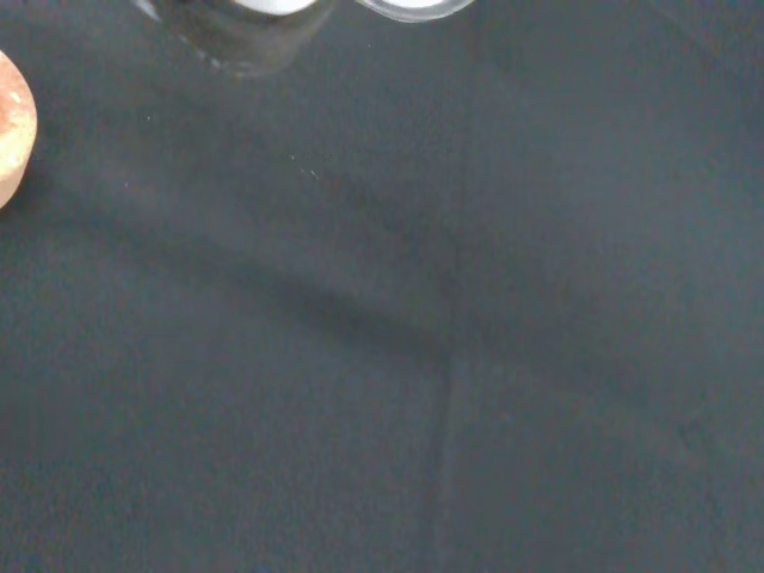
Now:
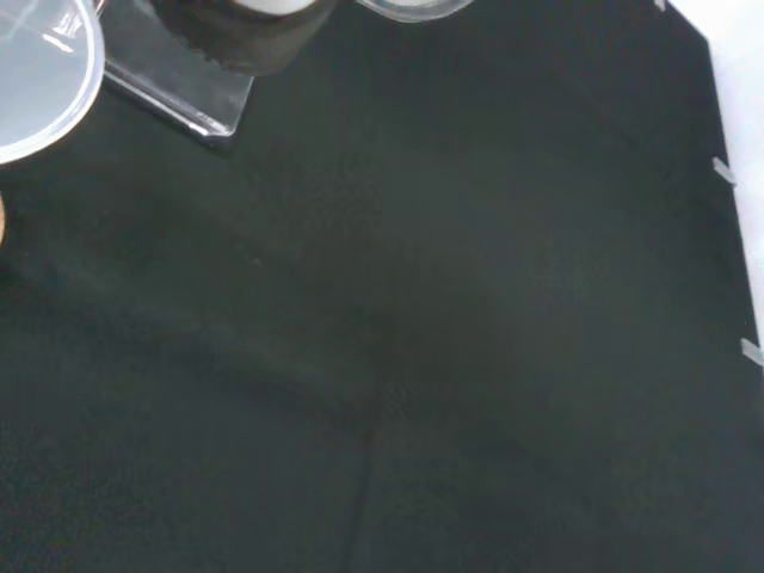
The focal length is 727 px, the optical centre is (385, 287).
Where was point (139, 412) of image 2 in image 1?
[194, 332]
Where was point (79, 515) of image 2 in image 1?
[135, 439]
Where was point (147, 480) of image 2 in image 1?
[207, 404]
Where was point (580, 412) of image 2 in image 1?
[669, 341]
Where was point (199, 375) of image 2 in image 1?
[257, 294]
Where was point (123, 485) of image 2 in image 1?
[182, 408]
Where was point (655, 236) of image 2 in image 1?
[740, 156]
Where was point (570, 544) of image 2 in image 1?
[665, 480]
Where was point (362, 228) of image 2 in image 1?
[423, 142]
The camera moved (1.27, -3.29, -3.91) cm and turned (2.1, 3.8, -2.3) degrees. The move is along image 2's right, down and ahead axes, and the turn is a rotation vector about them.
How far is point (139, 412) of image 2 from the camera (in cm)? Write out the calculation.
Same point in image 1: (194, 332)
Lens distortion: small
Corrected for the turn = (194, 332) rotated by (-2.1, -3.8, 2.3) degrees = (139, 351)
Shift in y = 351 - 412 = -61 px
Pixels from centre = 351 - 287 = 64 px
Depth = (focal length * move down - pixels from centre * move ahead) / shift = (727 * (-3.29) - 64 * (-3.91)) / (-61) = (-2391.83 - (-250.24)) / (-61) = -2141.59 / (-61) = 35.1 cm
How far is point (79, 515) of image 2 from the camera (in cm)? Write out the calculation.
Same point in image 1: (135, 439)
Lens distortion: small
Corrected for the turn = (135, 439) rotated by (-2.1, -3.8, 2.3) degrees = (71, 460)
Shift in y = 460 - 515 = -55 px
Pixels from centre = 460 - 287 = 173 px
Depth = (focal length * move down - pixels from centre * move ahead) / shift = (727 * (-3.29) - 173 * (-3.91)) / (-55) = (-2391.83 - (-676.43)) / (-55) = -1715.4 / (-55) = 31.2 cm
